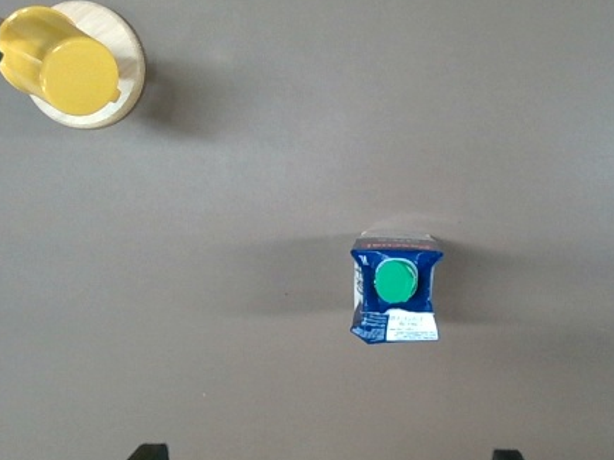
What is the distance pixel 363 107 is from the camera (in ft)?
1.949

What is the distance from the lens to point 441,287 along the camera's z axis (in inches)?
23.26

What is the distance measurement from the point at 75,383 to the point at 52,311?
0.088 m

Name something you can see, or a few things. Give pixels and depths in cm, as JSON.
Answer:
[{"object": "milk", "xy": [397, 287], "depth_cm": 40.2}]

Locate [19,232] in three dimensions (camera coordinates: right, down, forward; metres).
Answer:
(-0.325, 0.004, 0.657)

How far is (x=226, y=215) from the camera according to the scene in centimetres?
62.2

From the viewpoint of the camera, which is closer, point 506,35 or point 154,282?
point 506,35

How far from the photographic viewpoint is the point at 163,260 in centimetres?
63.5

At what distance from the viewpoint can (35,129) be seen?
2.124 ft

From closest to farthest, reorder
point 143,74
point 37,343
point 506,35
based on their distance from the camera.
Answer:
point 506,35 → point 143,74 → point 37,343

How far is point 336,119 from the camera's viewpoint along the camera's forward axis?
599 millimetres

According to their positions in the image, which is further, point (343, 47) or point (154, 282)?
point (154, 282)

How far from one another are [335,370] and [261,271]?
0.457 feet

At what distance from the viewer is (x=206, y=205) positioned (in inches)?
24.58

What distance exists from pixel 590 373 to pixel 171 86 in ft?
1.838

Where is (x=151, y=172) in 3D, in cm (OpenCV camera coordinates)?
(-16.9, -6.2, 63.1)

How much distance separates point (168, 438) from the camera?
646mm

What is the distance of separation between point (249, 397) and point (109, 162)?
1.004 ft
